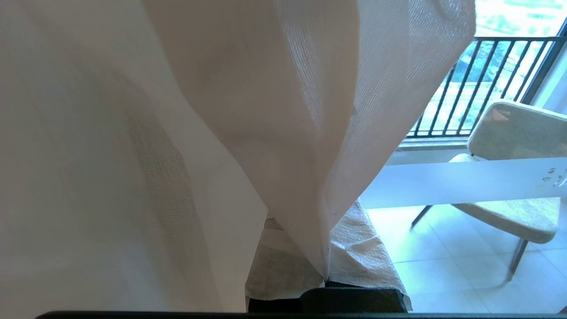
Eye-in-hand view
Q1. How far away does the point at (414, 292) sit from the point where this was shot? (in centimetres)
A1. About 136.6 cm from the camera.

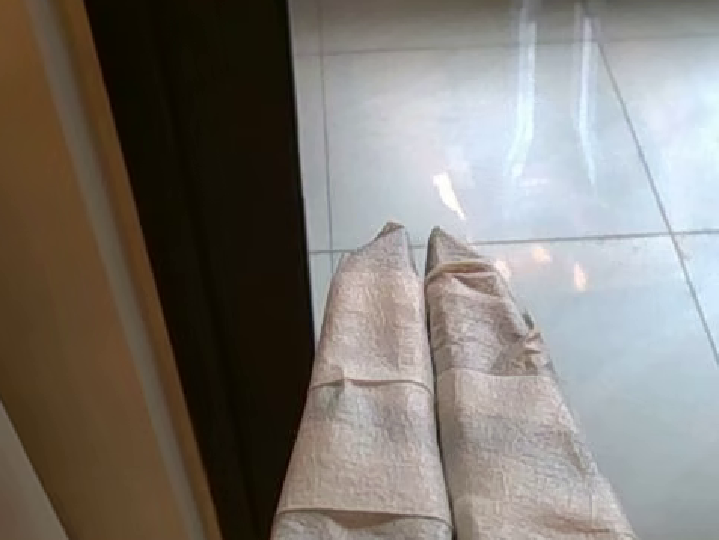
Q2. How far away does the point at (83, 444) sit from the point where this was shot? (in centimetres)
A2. About 62.0 cm from the camera.

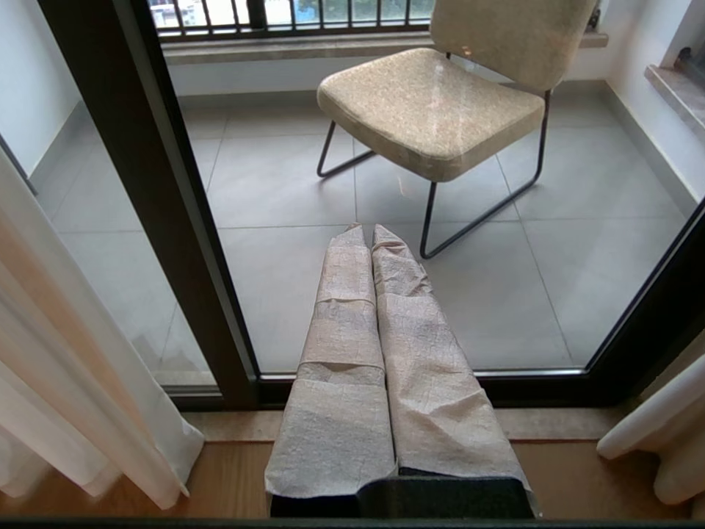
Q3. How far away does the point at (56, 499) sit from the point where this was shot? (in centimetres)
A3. About 99.2 cm from the camera.

